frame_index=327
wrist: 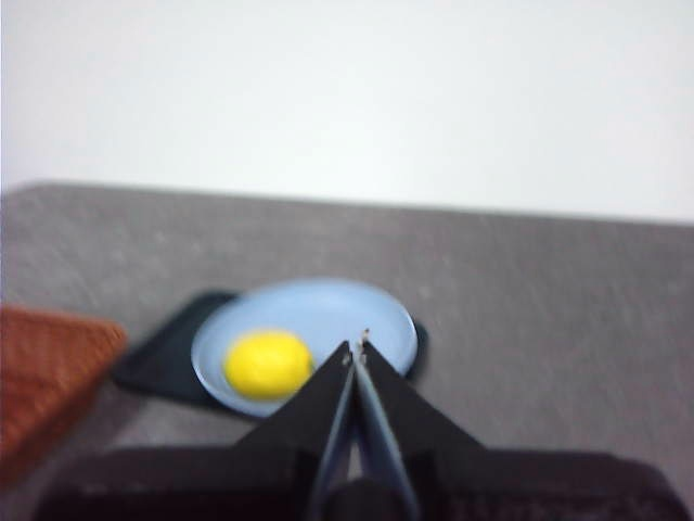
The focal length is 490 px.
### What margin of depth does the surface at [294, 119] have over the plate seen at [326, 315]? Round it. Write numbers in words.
twelve inches

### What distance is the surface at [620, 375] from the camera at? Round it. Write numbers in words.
seventeen inches

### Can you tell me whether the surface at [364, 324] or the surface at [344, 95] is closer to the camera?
the surface at [364, 324]

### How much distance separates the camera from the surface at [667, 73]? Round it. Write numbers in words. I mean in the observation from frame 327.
twenty-five inches

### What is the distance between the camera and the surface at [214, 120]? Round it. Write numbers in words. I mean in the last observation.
thirty-three inches

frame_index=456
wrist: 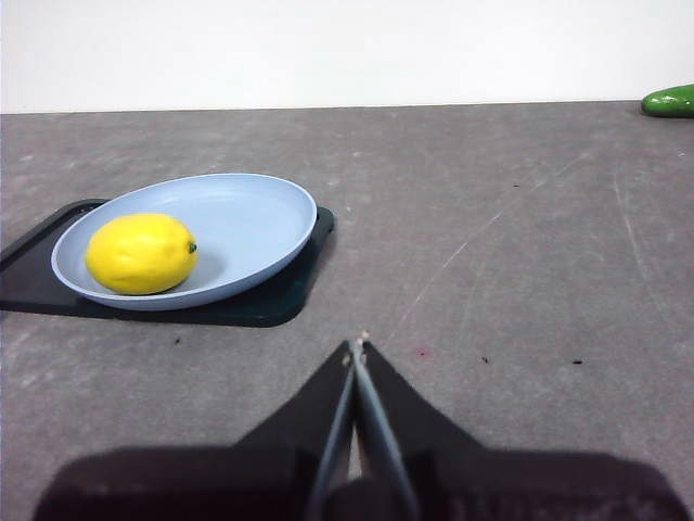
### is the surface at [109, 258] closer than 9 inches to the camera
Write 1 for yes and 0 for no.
0

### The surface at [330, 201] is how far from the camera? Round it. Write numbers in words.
nineteen inches

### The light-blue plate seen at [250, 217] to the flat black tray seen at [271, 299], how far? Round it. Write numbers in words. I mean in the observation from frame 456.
four inches

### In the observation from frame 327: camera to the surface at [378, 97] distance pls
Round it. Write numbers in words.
thirty inches

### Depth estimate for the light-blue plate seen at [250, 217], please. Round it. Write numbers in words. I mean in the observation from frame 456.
seventeen inches

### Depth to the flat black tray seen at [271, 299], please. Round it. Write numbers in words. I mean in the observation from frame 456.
fourteen inches

